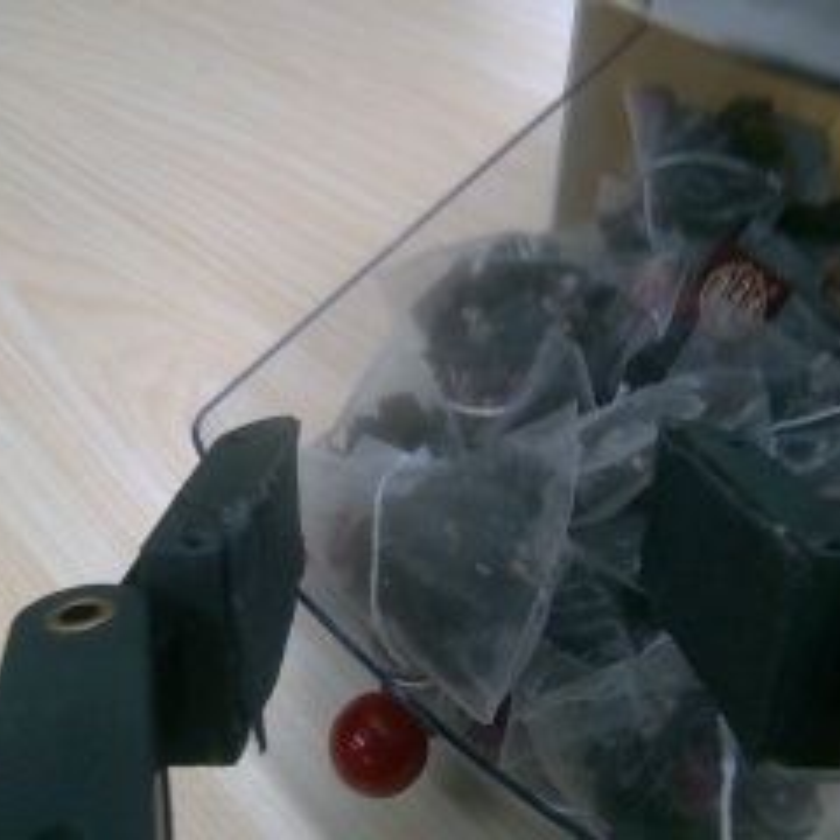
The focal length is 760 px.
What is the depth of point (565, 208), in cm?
19.0
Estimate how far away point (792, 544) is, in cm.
6.9
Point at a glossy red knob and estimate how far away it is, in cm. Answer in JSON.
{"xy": [379, 743], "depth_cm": 12.8}
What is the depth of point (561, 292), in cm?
16.2
